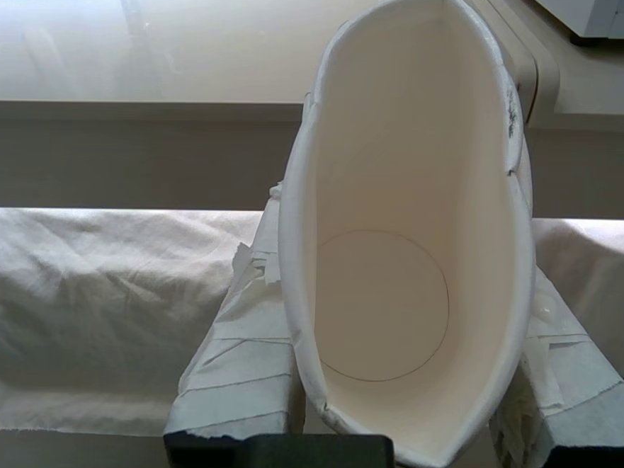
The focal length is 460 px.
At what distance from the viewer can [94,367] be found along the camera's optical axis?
28.02 inches

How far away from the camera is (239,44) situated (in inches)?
16.77

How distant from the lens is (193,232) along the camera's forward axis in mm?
688

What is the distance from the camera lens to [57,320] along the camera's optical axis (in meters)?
0.694

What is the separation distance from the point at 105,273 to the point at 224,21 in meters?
0.388

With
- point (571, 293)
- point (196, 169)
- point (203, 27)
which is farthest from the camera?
point (571, 293)

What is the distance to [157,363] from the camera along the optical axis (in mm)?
692

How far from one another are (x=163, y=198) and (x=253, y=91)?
0.420ft

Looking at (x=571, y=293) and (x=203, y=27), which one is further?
(x=571, y=293)

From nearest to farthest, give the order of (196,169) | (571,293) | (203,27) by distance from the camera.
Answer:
(196,169), (203,27), (571,293)

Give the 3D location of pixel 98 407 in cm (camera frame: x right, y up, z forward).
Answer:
(-31.5, -25.7, 69.9)

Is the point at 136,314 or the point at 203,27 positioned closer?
the point at 203,27

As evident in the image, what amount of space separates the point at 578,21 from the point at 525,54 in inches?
5.11

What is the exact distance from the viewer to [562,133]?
332 millimetres

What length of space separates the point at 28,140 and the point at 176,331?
1.200ft

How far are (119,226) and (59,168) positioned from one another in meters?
0.325

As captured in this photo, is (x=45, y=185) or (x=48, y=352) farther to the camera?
(x=48, y=352)

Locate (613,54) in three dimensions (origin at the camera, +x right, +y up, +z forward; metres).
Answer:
(0.272, 0.162, 0.395)

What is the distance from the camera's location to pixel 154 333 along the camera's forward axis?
0.676m

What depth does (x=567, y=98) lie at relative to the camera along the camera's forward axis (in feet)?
1.089

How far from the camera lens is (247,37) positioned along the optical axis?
44.0cm

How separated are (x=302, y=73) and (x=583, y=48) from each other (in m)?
0.266

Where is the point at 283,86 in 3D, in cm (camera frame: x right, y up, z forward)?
(-2.1, 11.1, 35.0)
